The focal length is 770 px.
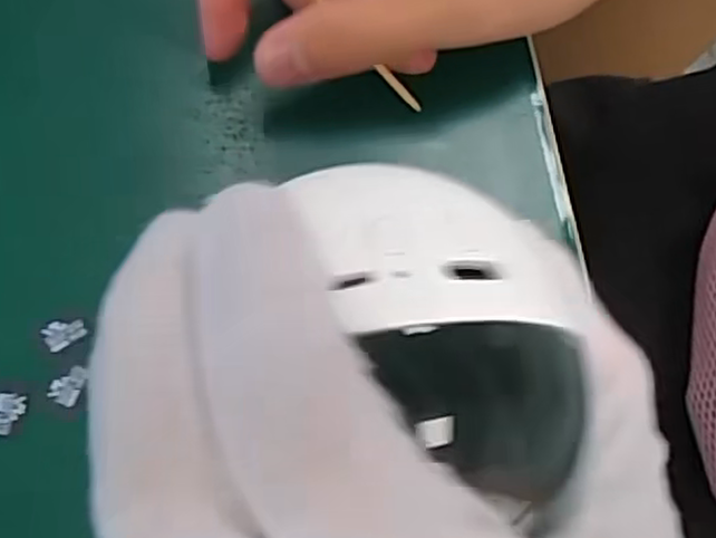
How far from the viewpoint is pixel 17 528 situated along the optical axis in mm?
203

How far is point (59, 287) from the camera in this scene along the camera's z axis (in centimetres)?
21.7

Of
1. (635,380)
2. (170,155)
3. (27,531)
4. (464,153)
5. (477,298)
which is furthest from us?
(464,153)

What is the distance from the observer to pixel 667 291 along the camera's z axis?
413mm

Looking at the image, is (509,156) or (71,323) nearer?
(71,323)

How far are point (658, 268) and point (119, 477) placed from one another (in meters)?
0.364

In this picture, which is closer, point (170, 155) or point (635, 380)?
point (635, 380)

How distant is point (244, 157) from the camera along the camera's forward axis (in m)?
0.232

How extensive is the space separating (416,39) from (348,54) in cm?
1.9

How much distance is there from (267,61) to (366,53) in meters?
0.028

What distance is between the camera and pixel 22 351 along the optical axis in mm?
212

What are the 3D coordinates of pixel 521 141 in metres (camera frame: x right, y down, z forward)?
(0.053, -0.042, 0.256)

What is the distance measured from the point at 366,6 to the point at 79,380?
12.9 cm

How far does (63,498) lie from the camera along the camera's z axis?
0.206 metres

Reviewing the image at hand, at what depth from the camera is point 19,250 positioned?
21.7cm

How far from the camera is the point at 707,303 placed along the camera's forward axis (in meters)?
0.400

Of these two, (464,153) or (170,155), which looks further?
(464,153)

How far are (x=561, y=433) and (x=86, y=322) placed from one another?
0.135 m

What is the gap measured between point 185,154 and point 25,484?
0.332ft

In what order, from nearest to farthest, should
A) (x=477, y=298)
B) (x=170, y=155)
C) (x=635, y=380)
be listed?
(x=477, y=298) → (x=635, y=380) → (x=170, y=155)

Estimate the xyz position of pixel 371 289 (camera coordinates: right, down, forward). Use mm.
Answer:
(2, 3, 118)

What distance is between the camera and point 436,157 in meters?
0.256

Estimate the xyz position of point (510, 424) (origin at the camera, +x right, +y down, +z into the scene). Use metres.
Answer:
(0.025, 0.025, 0.137)
